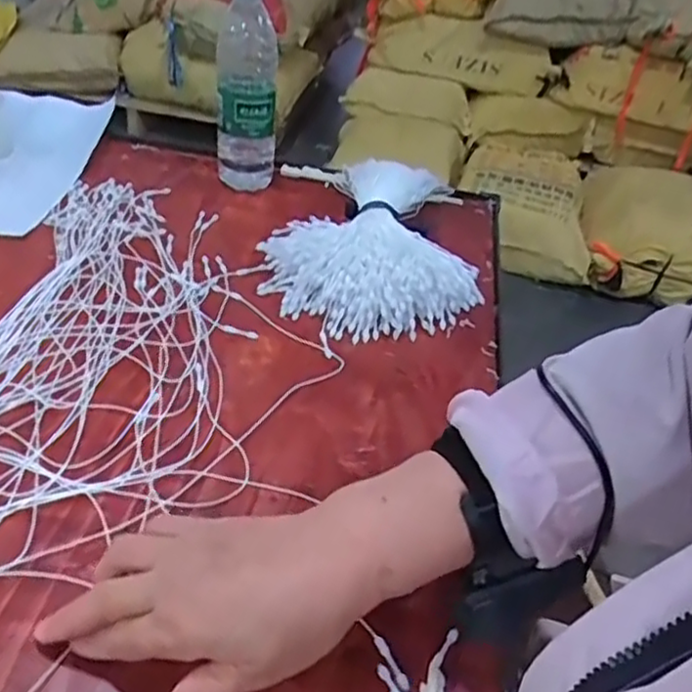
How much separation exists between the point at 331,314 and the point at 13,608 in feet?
1.086

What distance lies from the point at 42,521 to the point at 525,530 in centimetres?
29.0

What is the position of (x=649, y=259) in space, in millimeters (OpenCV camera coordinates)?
(822, -234, 1848)

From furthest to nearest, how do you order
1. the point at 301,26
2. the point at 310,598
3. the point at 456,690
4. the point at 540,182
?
the point at 301,26 → the point at 540,182 → the point at 456,690 → the point at 310,598

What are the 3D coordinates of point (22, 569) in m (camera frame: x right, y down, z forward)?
(-0.185, 0.128, 0.391)

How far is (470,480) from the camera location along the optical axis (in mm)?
336

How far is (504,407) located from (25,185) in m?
0.630

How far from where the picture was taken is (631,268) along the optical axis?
1.885 meters

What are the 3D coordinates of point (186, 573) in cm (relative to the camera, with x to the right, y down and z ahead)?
(-7.9, 11.2, 33.6)

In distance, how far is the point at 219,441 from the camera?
479 millimetres

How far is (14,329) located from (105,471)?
174 mm

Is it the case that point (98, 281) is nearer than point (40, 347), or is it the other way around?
point (40, 347)

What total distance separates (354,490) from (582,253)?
1718 mm

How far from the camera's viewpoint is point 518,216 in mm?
1947

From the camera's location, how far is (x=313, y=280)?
61.2 cm

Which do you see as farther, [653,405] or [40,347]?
[40,347]

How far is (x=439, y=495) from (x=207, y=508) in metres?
0.173

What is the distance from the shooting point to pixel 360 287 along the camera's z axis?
593mm

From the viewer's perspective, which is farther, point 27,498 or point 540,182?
point 540,182

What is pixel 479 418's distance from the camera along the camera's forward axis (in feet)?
1.156

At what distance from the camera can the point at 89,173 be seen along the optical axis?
31.00 inches

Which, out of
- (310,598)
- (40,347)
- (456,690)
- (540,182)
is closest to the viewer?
(310,598)

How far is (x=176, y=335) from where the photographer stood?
56.4 cm
